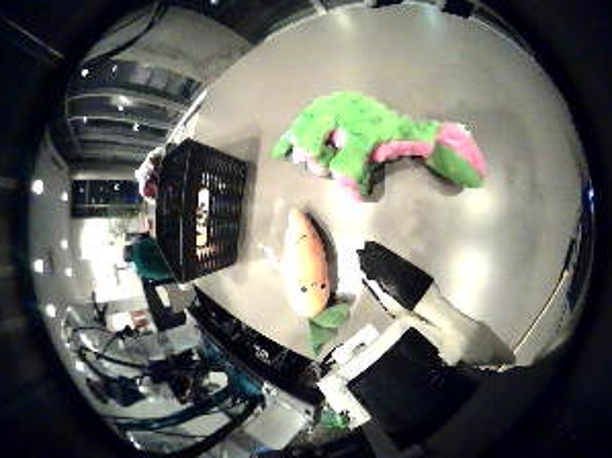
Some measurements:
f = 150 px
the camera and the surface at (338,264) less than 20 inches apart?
Yes.
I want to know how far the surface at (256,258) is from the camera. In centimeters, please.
32.2 centimeters or so.
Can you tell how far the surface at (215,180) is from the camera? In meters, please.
Maybe 0.266 meters.
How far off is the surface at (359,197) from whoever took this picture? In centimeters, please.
That's 19.6 centimeters.
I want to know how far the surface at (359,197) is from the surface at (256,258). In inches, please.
Just about 9.5 inches.
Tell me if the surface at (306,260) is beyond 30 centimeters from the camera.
No.
